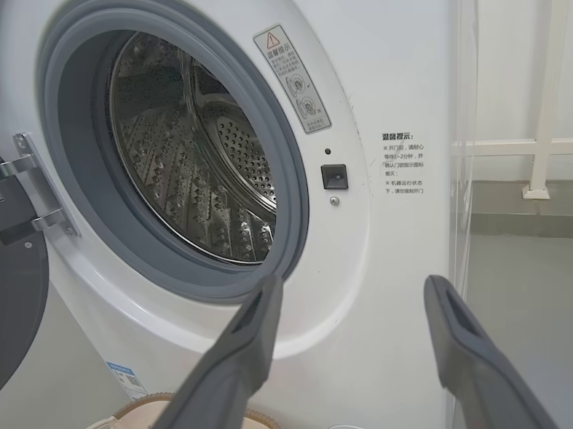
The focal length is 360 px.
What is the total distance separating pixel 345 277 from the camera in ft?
1.08

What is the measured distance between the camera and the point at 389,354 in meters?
0.33

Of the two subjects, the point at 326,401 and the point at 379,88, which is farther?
the point at 326,401

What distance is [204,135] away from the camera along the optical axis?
72.4 cm

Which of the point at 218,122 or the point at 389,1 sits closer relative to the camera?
the point at 389,1

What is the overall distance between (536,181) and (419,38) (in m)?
0.88

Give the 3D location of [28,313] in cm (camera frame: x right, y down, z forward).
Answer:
(-32.1, 12.5, 48.4)

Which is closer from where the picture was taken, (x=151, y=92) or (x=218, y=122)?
(x=151, y=92)

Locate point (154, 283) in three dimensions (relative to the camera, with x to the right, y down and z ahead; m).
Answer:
(-0.166, 0.089, 0.482)

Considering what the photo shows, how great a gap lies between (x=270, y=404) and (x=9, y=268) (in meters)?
0.36

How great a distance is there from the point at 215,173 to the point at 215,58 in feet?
1.44

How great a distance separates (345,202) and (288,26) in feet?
0.45

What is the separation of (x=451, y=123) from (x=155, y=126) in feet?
1.82

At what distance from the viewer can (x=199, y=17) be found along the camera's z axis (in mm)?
287

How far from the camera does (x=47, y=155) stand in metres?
0.46

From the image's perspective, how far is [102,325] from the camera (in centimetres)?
56.9

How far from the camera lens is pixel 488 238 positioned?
2.882 feet

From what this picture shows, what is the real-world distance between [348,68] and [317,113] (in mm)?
51

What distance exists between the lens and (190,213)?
2.184 ft

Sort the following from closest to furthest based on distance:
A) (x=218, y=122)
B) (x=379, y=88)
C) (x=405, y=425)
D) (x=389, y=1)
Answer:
(x=389, y=1) → (x=379, y=88) → (x=405, y=425) → (x=218, y=122)

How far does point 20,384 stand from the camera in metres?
0.81

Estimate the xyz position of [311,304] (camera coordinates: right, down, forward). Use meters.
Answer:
(0.027, 0.095, 0.372)

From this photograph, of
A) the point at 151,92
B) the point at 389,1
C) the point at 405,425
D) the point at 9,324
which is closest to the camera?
the point at 389,1
